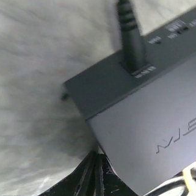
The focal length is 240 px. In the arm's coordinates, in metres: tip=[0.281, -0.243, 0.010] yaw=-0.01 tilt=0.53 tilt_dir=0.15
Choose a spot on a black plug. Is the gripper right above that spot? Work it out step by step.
Black plug: pixel (131, 44)
Spot straight below the gripper: (95, 155)
Offset right in the image: about 0.009 m
Offset up in the image: about 0.077 m
Image right, in the arm's axes = (cos(yaw), sin(yaw)) = (cos(-0.01), sin(-0.01)) = (1.000, -0.010)
Image up, in the arm's axes = (-sin(yaw), cos(yaw)) = (0.010, 1.000)
Move = offset right * image right + offset up * image up = 0.009 * (1.000, -0.010) + 0.077 * (0.010, 1.000) = (0.010, 0.077) m
Target = tip + move = (0.281, -0.243) + (0.010, 0.077) = (0.291, -0.166) m
Distance to move = sqrt(0.010^2 + 0.077^2) = 0.078 m
Lined up (within 0.02 m)? 0.078 >= 0.02, so no
